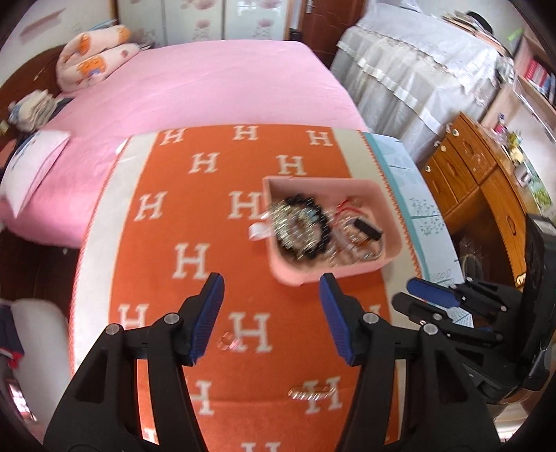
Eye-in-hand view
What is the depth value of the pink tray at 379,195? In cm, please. The pink tray at 379,195 has a depth from the camera of 29.9 centimeters.
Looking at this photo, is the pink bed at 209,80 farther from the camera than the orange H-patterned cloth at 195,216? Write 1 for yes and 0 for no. 1
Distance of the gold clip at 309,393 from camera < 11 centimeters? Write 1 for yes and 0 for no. 0
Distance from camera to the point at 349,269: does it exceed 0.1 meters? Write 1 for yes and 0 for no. 1
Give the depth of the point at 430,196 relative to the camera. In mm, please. In this image, the depth of the point at 430,196 is roughly 373 millimeters.
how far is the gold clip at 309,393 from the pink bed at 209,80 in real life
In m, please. The Euclidean distance from the pink bed at 209,80 to the gold clip at 309,393 measures 1.094 meters.
